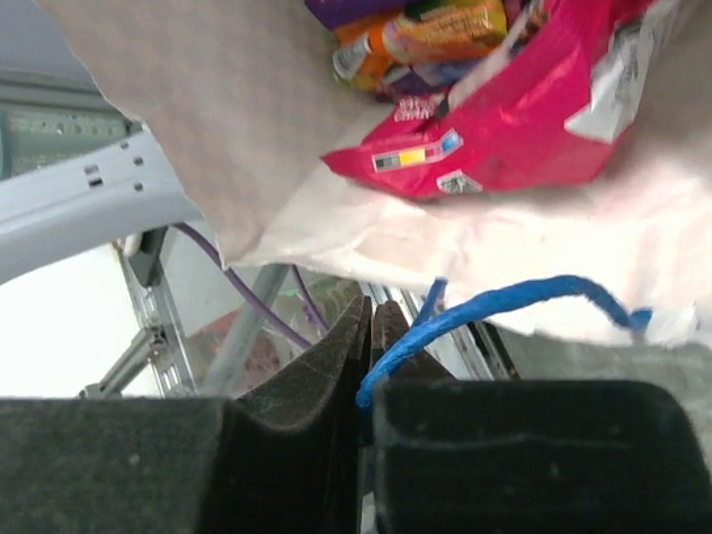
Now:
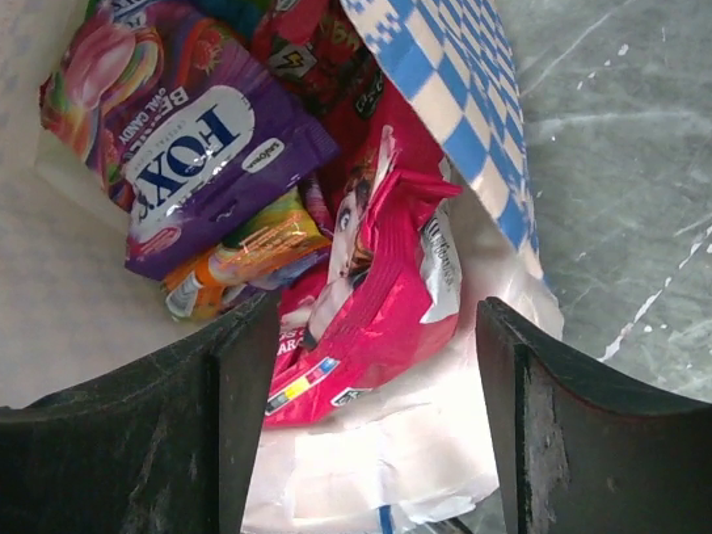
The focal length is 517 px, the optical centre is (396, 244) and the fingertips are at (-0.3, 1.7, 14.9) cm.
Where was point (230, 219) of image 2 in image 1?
out of view
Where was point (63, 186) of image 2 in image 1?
out of view
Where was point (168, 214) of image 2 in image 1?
out of view
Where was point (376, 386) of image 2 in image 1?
[489, 188]
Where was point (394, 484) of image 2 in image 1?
[461, 269]
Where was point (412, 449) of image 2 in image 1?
[496, 254]
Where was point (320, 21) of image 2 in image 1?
out of view
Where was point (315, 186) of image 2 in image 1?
out of view
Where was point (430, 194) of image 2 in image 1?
out of view
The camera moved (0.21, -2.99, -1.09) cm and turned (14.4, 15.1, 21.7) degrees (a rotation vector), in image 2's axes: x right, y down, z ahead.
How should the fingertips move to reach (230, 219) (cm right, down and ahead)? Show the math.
In image 1: out of view, so can't triangulate
Estimated depth ≈ 26.1 cm
Right of the camera = (x - centre x) · depth / focal length = (230 - 396) · 26.1 / 517 = -8.4 cm
Down from the camera = (y - centre y) · depth / focal length = (219 - 244) · 26.1 / 517 = -1.3 cm
Offset = (right, down, depth) - fingertips = (-8.4, -1.3, 26.1) - (-0.3, 1.7, 14.9) = (-8.1, -3.0, 11.2) cm
Between the fingers? no
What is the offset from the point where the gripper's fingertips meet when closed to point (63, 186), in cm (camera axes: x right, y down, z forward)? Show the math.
In image 1: out of view, so can't triangulate
Estimated depth ≈ 31.7 cm
Right of the camera ≈ -20.7 cm
Down from the camera ≈ -3.6 cm
Offset = (right, down, depth) - fingertips = (-20.7, -3.6, 31.7) - (-0.3, 1.7, 14.9) = (-20.4, -5.3, 16.8) cm
Between the fingers? no
